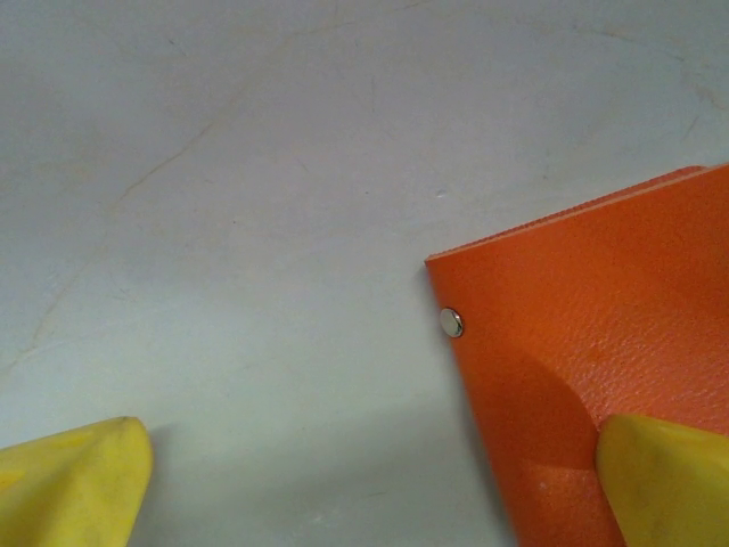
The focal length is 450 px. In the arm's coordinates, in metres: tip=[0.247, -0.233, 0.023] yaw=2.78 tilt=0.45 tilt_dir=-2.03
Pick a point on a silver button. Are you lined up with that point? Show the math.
Silver button: pixel (451, 321)
Going straight down, the gripper lands at: (370, 426)
Gap right in the image ≈ 0.016 m
Gap up in the image ≈ 0.024 m
Image right, in the arm's axes = (cos(yaw), sin(yaw)) = (cos(2.78), sin(2.78)) = (-0.935, 0.354)
Image up, in the arm's axes = (-sin(yaw), cos(yaw)) = (-0.354, -0.935)
Move = gap right * image right + gap up * image up = 0.016 * (-0.935, 0.354) + 0.024 * (-0.354, -0.935) = (-0.023, -0.017) m
New position = tip + move = (0.247, -0.233) + (-0.023, -0.017) = (0.224, -0.250) m
Distance to move = sqrt((-0.023)^2 + (-0.017)^2) = 0.029 m
Lined up (within 0.02 m)? 0.029 >= 0.02, so no
